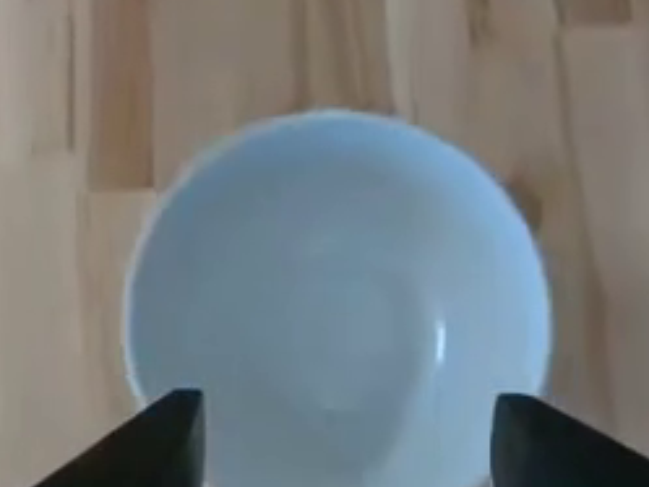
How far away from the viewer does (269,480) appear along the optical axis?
323 millimetres

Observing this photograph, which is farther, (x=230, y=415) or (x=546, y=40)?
(x=546, y=40)

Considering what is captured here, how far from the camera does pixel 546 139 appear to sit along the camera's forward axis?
0.464 metres

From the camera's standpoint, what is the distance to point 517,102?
46.9 centimetres

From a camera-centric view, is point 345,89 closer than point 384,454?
No

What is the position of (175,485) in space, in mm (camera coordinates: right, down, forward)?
(-16, 26, 87)

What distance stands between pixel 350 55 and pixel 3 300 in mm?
234

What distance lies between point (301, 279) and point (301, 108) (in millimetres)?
140

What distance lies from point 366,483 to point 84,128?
0.854ft

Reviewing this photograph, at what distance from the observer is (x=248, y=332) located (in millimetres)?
350

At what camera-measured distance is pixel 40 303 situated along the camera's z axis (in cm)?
45.1

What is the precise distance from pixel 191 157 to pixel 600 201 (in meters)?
0.221

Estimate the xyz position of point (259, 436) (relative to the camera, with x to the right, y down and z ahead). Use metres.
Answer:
(-0.026, 0.078, 0.335)

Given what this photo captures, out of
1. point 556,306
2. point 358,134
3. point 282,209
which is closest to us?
point 358,134

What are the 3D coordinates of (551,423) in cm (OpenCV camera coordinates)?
(2.5, 2.0, 9.4)

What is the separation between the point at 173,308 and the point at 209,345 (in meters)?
0.025

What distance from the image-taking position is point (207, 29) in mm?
483

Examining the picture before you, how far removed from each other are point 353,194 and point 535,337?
9.0cm

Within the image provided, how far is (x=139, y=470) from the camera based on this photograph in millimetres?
80

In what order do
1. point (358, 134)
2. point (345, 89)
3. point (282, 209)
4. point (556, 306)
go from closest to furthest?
point (358, 134)
point (282, 209)
point (556, 306)
point (345, 89)

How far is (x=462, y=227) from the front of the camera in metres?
0.331

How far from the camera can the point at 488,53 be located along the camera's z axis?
0.475 meters

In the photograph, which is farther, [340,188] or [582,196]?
[582,196]
